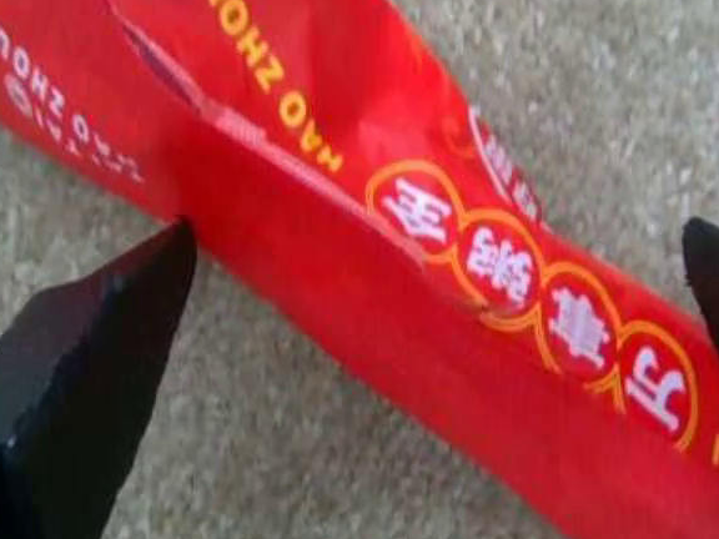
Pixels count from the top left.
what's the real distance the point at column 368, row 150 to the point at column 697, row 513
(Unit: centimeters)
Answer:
8.7 cm
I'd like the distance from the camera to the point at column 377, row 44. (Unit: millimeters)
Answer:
132 mm
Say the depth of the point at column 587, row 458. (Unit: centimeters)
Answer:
12.5 cm
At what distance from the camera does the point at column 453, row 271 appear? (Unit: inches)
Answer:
4.8 in
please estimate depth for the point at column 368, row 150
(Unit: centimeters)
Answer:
13.0 cm
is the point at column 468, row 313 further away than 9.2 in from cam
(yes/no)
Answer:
no
